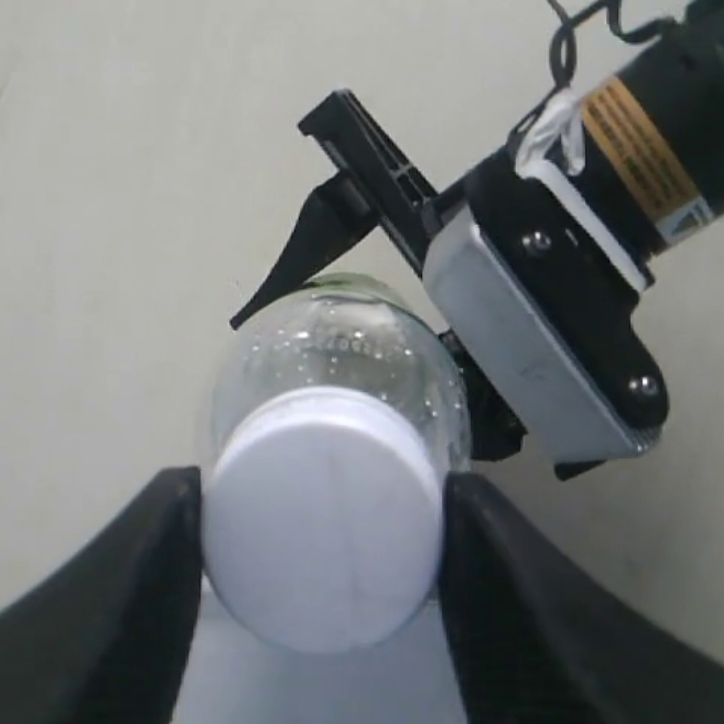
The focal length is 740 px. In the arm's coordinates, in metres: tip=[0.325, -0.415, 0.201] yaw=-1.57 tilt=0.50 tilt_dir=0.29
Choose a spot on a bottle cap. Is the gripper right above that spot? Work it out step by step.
Bottle cap: pixel (323, 536)
Spot straight below the gripper: (399, 455)
Gap right in the picture ~ 0.002 m
Gap up in the picture ~ 0.002 m
Picture right, in the arm's axes = (cos(yaw), sin(yaw)) = (cos(-1.57), sin(-1.57)) = (0.001, -1.000)
Picture up, in the arm's axes = (-sin(yaw), cos(yaw)) = (1.000, 0.001)
Move = gap right * picture right + gap up * picture up = 0.002 * (0.001, -1.000) + 0.002 * (1.000, 0.001) = (0.002, -0.002) m
Target = tip + move = (0.325, -0.415) + (0.002, -0.002) = (0.327, -0.417) m
Distance to move = sqrt(0.002**2 + (-0.002)**2) = 0.003 m
Lined up (within 0.02 m)? 0.003 < 0.02, so yes
